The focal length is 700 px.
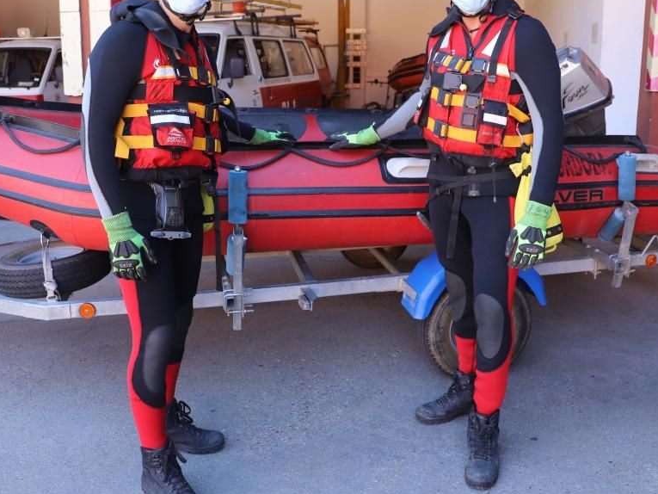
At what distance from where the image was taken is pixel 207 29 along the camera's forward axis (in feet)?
24.8

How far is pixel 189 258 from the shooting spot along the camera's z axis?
2.58m

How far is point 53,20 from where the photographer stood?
54.3 feet

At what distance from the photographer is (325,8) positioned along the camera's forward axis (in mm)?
15696

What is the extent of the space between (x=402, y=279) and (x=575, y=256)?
3.36 ft

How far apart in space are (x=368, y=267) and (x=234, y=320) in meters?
1.98

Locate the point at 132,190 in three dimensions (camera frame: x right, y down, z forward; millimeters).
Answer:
(-679, -195, 2414)

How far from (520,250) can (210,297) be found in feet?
4.60

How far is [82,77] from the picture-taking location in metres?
6.56

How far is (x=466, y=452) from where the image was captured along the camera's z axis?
2927 millimetres

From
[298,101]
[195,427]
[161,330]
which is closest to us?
[161,330]

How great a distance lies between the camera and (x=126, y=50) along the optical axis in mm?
2229

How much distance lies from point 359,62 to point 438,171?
1338 cm

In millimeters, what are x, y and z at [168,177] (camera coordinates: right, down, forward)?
(-549, -237, 2380)

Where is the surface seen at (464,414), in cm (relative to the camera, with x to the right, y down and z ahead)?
(60, 75, 319)

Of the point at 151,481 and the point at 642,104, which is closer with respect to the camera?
the point at 151,481

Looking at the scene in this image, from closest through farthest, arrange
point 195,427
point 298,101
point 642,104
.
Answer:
point 195,427 < point 642,104 < point 298,101

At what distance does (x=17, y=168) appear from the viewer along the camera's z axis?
3.20 m

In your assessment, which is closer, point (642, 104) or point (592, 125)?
point (592, 125)

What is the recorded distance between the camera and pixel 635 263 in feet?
12.1

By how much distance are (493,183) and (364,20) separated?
13.8 meters

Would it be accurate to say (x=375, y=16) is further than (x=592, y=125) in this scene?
Yes

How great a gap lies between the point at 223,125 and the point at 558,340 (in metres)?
2.34
